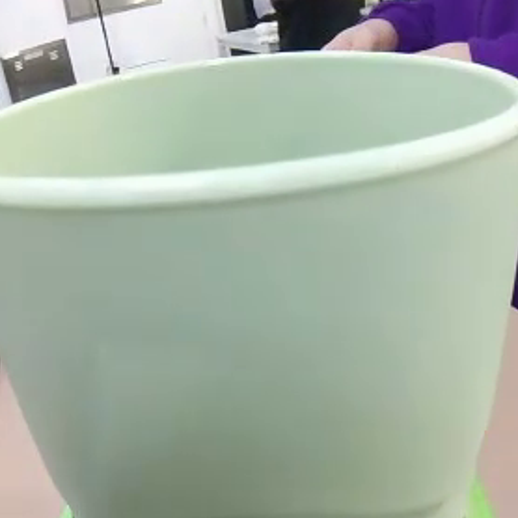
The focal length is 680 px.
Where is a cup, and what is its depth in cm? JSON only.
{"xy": [243, 263], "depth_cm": 6.0}
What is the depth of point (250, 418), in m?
0.070
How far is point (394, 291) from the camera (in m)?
0.065
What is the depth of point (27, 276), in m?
0.065
